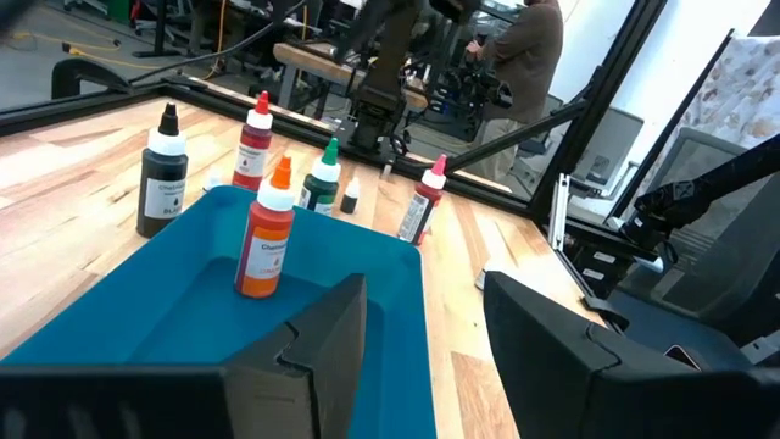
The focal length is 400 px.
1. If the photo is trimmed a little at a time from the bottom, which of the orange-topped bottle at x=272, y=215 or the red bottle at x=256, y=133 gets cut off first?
The orange-topped bottle
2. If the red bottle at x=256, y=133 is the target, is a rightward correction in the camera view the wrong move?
Yes
